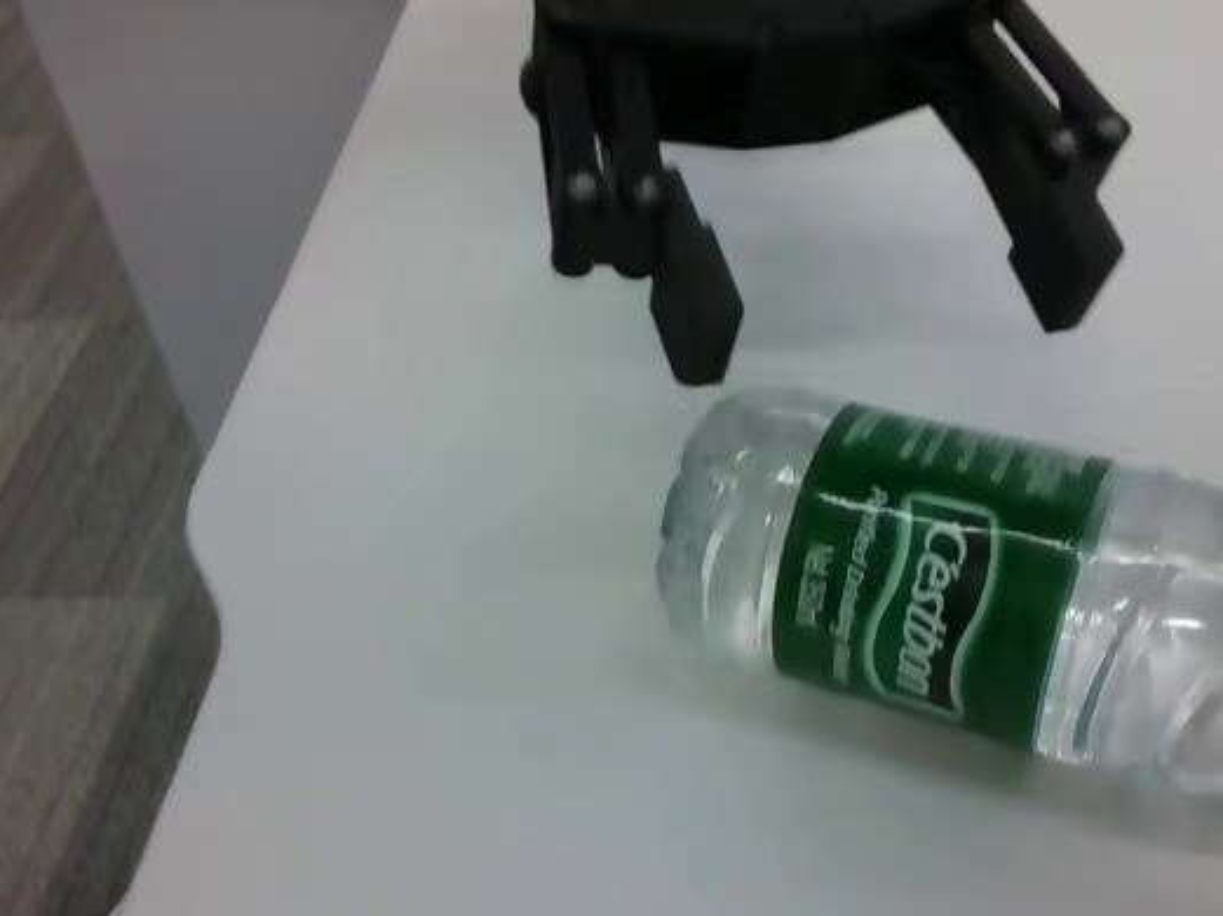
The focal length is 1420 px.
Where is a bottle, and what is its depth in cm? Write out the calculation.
Location: (1095, 611)
Edge pixels: (1017, 744), (1083, 456)
Apparent size = √((1083 − 1017)² + (744 − 456)²) = 295 px
Physical size ≈ 5.7 cm
Depth = focal length × physical size / apparent size = 1420 × 5.7 / 295 = 27.4 cm
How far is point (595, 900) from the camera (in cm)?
27.7
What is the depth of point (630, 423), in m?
0.385
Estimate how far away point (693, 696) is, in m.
0.314
